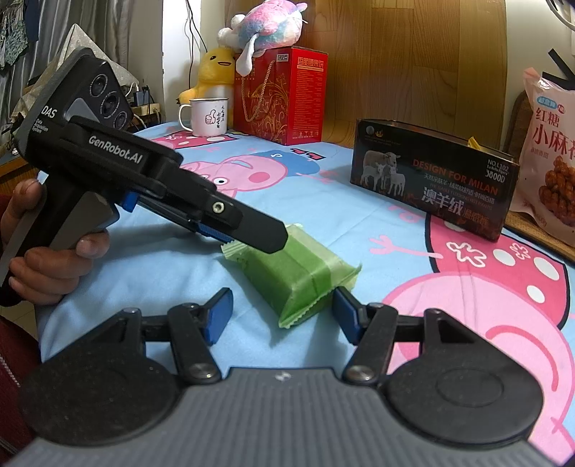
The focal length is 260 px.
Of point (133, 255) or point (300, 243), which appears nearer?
point (300, 243)

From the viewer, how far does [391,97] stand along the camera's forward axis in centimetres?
42.8

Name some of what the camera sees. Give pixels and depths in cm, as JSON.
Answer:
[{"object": "open dark cardboard box", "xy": [431, 180], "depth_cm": 24.8}]

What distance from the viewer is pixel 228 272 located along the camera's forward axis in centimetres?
18.1

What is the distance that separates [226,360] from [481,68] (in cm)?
50.1

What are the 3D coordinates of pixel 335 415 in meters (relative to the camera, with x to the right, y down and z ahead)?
(0.011, 0.036, 0.043)

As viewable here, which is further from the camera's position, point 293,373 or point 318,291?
point 318,291

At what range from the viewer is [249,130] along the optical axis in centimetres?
56.2

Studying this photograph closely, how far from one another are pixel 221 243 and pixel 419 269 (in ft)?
0.507

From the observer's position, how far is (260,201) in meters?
0.273

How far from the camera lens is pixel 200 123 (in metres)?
0.526

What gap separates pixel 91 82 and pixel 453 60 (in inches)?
19.05

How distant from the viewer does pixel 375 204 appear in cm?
27.5

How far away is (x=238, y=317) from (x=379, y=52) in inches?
19.75

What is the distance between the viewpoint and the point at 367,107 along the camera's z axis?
1.553ft

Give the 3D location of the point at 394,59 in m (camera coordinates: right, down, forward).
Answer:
(0.208, -0.310, 0.384)

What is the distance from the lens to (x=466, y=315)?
0.457 feet

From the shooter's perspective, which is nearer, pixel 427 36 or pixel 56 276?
pixel 56 276
